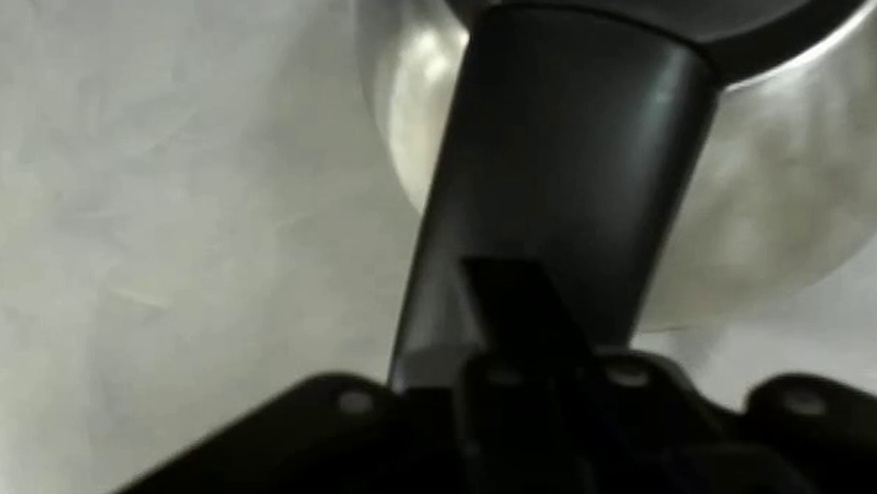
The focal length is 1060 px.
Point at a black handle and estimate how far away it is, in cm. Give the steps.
Location: (572, 135)
Edges: (432, 182), (663, 243)
Size in pixels = sqrt((663 - 432)^2 + (243 - 182)^2) = 239 px
Real size ≈ 4.0 cm
Distance = focal length * real size / size in pixels = 1060 * 4.0 / 239 = 17.7 cm
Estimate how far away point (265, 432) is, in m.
0.11
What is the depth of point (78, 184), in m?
0.45
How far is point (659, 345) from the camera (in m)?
0.39
